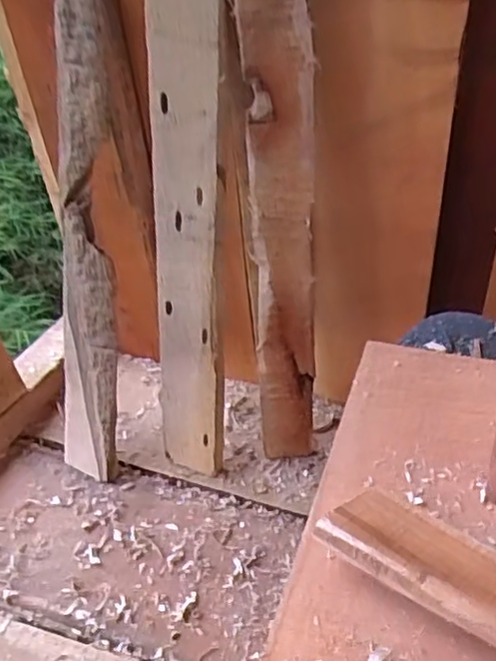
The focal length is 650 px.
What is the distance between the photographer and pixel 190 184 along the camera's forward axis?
0.544m

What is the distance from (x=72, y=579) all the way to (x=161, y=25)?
439mm

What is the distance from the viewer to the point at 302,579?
0.306 m

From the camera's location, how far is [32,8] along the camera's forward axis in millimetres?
622

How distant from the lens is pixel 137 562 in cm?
58.1

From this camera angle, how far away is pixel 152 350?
0.805 meters

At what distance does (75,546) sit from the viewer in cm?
60.1

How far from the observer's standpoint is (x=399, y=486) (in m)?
0.352

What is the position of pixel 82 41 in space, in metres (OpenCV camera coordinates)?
(-0.110, -0.198, 0.553)

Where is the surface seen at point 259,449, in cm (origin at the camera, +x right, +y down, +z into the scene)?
(1.6, 13.0, 67.0)

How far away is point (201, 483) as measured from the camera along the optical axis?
25.44 inches

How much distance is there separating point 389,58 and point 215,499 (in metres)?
0.410

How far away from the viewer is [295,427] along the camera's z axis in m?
0.640

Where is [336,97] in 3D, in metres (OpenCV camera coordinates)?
(0.075, -0.170, 0.536)

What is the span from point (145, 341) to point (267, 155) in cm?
33.9
